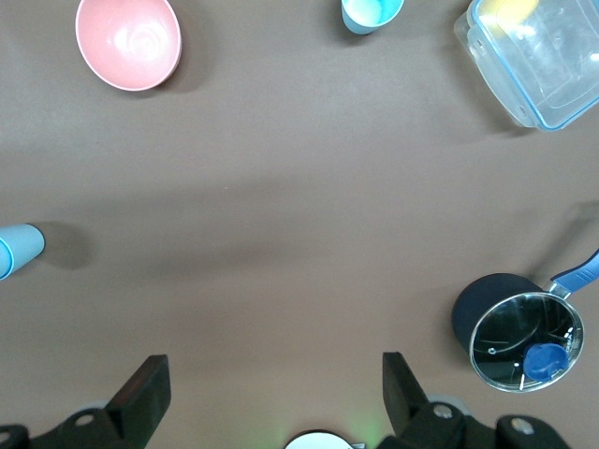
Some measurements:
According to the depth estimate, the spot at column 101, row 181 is 56.9 centimeters from the camera.
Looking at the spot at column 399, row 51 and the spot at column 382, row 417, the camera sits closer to the spot at column 399, row 51.
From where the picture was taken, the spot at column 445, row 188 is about 56.5 centimeters away.
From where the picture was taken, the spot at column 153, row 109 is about 53.9 centimeters away.
